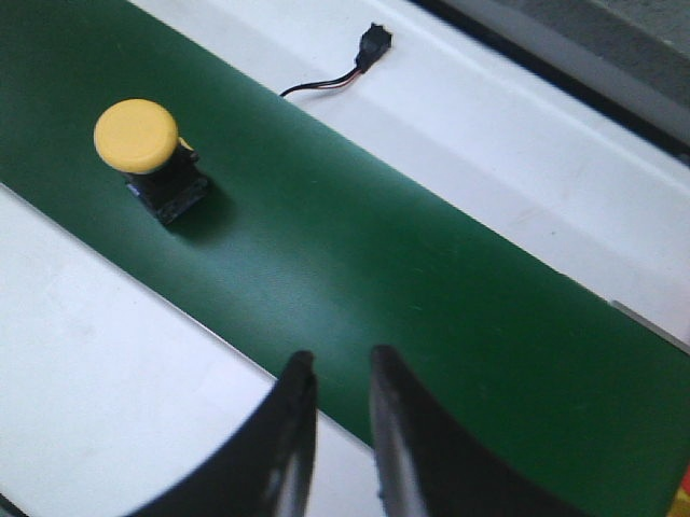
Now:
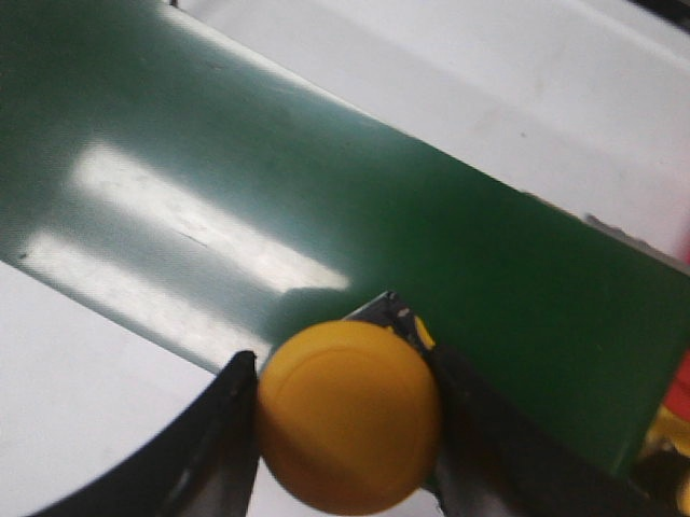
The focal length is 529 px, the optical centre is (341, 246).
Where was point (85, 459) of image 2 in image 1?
[159, 474]
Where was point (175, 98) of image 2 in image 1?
[291, 172]
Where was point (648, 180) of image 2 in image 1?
[657, 280]
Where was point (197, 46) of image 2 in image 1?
[312, 137]
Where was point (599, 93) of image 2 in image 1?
[615, 206]
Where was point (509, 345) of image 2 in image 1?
[547, 394]
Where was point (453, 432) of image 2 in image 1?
on the gripper
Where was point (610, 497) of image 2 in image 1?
on the gripper
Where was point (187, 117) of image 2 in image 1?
[298, 187]
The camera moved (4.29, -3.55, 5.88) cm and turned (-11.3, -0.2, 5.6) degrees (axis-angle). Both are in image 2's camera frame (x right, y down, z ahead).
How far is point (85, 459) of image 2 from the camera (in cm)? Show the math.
In image 1: (159, 474)
Lens distortion: small
With the camera's turn undone = (159, 474) rotated by (11.3, 0.2, -5.6) degrees = (189, 374)
Disparity in x = 189 - 85 = 104 px
Pixels from centre = 189 - 341 = -152 px
Depth = (focal length × move right - pixels from centre × move ahead) / disparity = (529 × 4.29 - (-152) × 5.88) / 104 = (2269.41 - (-893.76)) / 104 = 3163.17 / 104 = 30.4 cm
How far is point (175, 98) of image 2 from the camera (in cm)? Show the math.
In image 1: (291, 172)
Lens distortion: small
With the camera's turn undone = (291, 172) rotated by (11.3, 0.2, -5.6) degrees = (278, 67)
Disparity in x = 278 - 175 = 103 px
Pixels from centre = 278 - 341 = -63 px
Depth = (focal length × move right - pixels from centre × move ahead) / disparity = (529 × 4.29 - (-63) × 5.88) / 103 = (2269.41 - (-370.44)) / 103 = 2639.85 / 103 = 25.6 cm
